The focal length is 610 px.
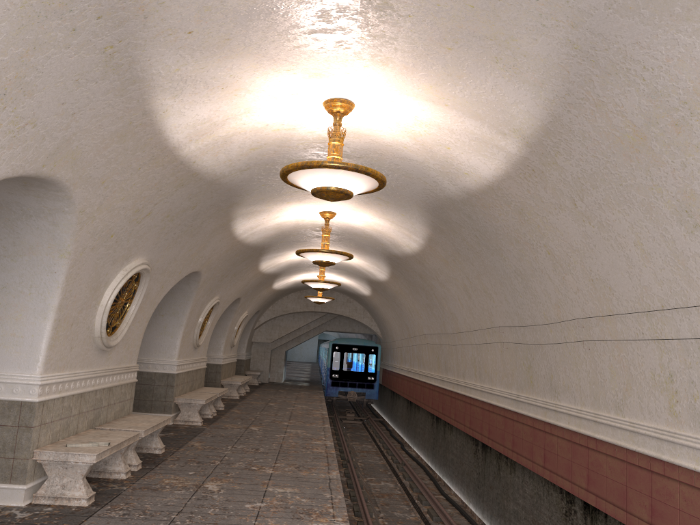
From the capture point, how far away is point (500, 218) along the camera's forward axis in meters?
6.93

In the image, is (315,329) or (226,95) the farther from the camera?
(315,329)

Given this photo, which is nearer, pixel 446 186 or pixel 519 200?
pixel 519 200

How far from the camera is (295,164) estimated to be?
210 inches

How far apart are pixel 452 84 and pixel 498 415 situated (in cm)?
605

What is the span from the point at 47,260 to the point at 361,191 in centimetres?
308

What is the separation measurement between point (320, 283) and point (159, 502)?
8.94 meters

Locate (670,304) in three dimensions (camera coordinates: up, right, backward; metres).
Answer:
(-0.33, 2.49, -4.71)

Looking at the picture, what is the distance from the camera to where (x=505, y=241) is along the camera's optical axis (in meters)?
7.28

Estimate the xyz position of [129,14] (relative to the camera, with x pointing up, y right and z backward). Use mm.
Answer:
(1519, -1348, -3707)

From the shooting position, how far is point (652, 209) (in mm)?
4433

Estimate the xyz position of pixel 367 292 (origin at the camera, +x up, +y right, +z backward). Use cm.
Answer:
(-99, 58, -2016)

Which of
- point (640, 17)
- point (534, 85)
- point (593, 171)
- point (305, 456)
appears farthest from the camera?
point (305, 456)

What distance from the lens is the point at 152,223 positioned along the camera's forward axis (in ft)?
23.5

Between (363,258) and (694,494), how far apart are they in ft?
34.6

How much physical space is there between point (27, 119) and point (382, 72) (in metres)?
2.70

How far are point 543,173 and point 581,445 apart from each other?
305cm

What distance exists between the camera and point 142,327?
9111mm

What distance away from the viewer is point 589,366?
20.7 feet

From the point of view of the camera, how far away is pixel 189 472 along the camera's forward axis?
25.2 ft

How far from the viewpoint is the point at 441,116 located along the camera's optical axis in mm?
5591

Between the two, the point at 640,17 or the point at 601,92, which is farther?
the point at 601,92

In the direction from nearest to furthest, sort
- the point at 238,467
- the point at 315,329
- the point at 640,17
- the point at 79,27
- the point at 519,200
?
the point at 640,17, the point at 79,27, the point at 519,200, the point at 238,467, the point at 315,329
